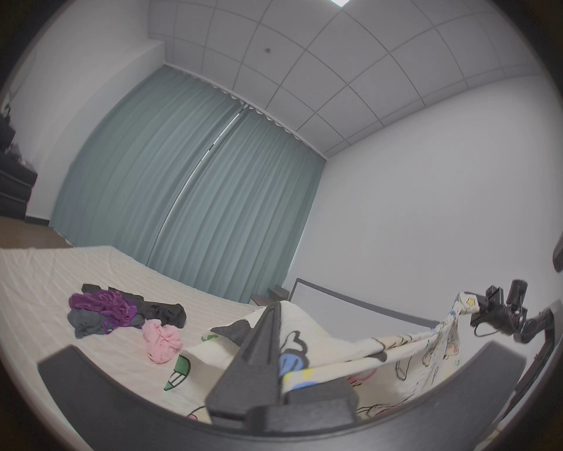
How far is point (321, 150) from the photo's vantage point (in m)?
2.397

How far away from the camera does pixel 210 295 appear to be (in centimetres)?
127.3

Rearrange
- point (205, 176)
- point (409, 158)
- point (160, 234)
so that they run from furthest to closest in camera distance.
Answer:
point (205, 176), point (160, 234), point (409, 158)

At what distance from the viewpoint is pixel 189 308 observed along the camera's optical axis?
83.8 cm

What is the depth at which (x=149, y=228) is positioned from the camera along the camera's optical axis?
1.310m

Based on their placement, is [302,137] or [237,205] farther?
[302,137]

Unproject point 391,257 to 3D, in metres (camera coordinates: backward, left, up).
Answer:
(-0.917, -0.792, -0.228)

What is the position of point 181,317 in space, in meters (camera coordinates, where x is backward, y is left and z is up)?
(-0.617, 0.508, -0.471)

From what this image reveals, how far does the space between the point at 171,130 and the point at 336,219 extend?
227.8 centimetres

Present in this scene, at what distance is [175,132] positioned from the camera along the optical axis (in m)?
1.457

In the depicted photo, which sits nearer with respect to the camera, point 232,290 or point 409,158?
point 409,158

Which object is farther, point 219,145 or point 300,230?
point 300,230

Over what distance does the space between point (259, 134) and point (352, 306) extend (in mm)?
2324

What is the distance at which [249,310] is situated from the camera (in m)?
1.315

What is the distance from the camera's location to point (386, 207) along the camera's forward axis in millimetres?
1130

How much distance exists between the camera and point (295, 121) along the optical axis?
2.032 metres

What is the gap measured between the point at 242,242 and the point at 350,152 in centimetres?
196.1

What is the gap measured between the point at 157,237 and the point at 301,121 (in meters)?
2.428

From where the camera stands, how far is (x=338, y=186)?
6.195 ft

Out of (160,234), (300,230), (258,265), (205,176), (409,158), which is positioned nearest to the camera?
(409,158)

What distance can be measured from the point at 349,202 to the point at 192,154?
1.916m

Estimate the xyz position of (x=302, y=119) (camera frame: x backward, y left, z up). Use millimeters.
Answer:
(-1947, -325, 1565)

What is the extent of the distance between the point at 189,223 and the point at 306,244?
4.690 feet
